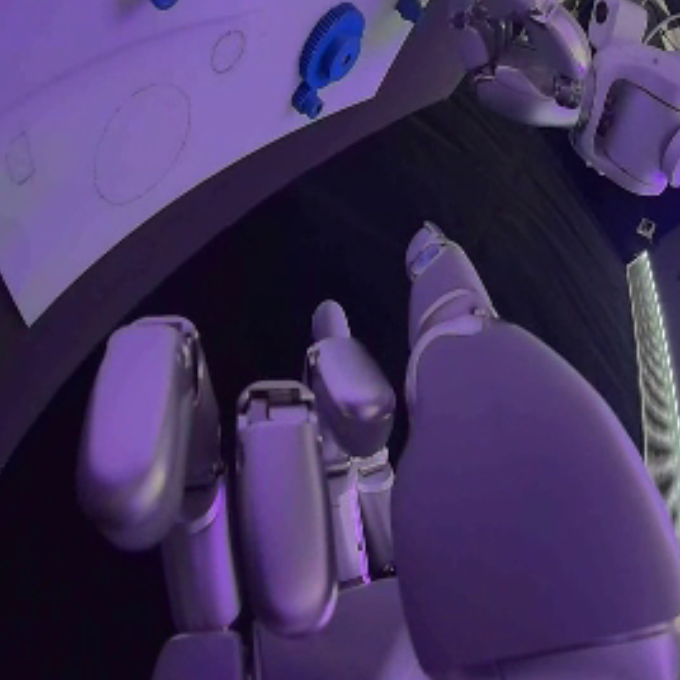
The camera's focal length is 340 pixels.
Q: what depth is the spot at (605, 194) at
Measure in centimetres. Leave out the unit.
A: 193.9
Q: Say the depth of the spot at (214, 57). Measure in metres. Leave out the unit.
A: 0.170
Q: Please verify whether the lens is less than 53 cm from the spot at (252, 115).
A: yes
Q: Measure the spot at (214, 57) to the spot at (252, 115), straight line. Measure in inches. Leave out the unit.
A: 2.9
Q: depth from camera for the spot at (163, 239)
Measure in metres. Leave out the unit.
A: 0.267
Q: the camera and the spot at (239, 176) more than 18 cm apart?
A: yes
